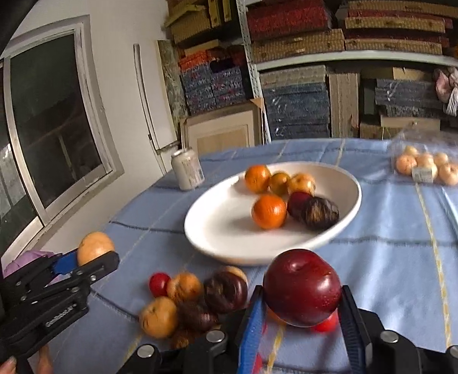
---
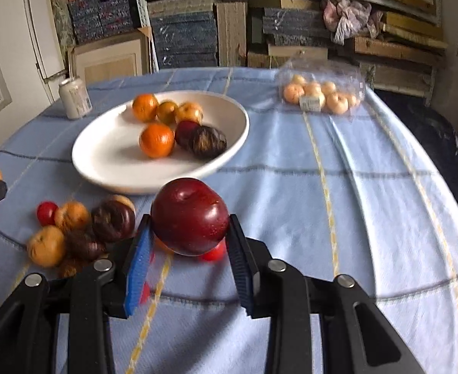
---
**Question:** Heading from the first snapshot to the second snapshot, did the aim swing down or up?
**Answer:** down

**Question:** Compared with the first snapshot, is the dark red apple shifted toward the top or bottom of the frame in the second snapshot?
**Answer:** top

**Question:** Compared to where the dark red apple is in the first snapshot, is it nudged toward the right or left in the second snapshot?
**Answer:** left

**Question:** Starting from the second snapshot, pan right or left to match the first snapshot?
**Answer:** left

